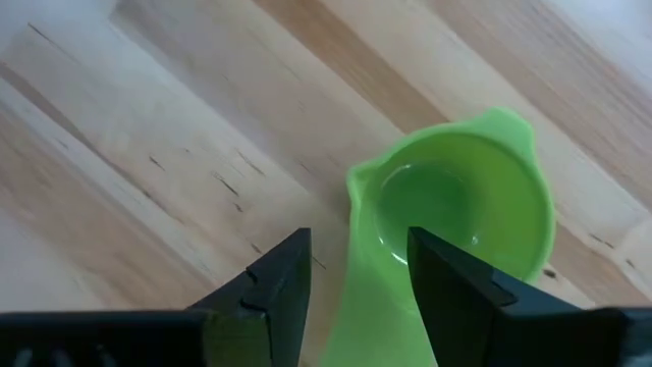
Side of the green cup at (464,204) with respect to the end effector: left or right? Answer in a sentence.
To center on the green cup at (464,204), the arm must translate right.
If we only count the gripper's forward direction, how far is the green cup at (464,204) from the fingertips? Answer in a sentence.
In the gripper's forward direction, the gap from the tips to the green cup at (464,204) measures 0.029 m.
